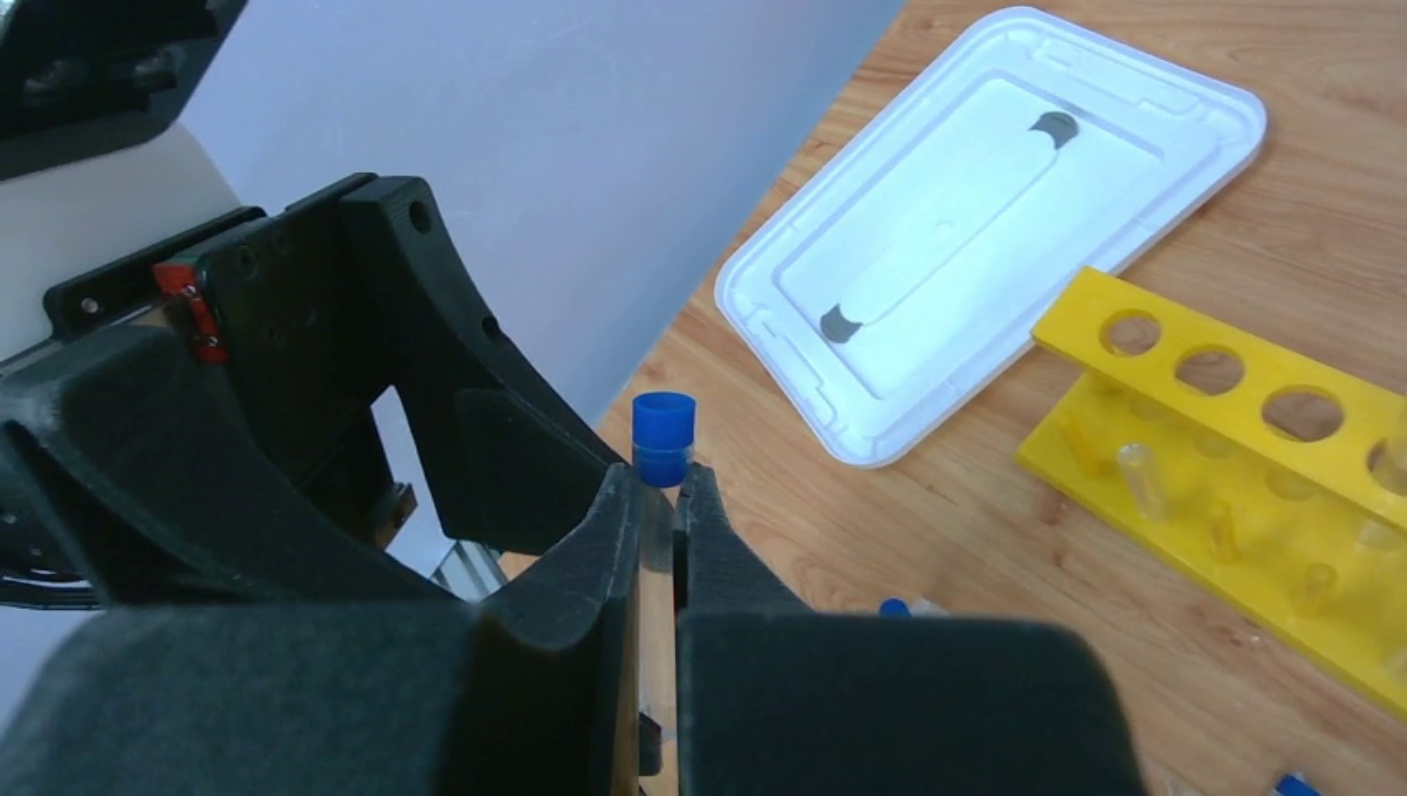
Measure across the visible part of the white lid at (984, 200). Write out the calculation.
Physical size ~ 29.8 cm
Opposite edges: (775, 376), (1153, 58)
Apparent size = sqrt((1153 - 775)**2 + (376 - 58)**2) = 494 px
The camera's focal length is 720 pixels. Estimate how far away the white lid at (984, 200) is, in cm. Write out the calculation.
Distance from the camera = focal length * physical size / apparent size = 720 * 29.8 / 494 = 43.4 cm
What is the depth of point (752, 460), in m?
0.486
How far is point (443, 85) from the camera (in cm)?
45.8
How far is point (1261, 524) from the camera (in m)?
0.301
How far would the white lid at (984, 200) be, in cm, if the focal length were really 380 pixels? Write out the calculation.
Distance from the camera = focal length * physical size / apparent size = 380 * 29.8 / 494 = 22.9 cm
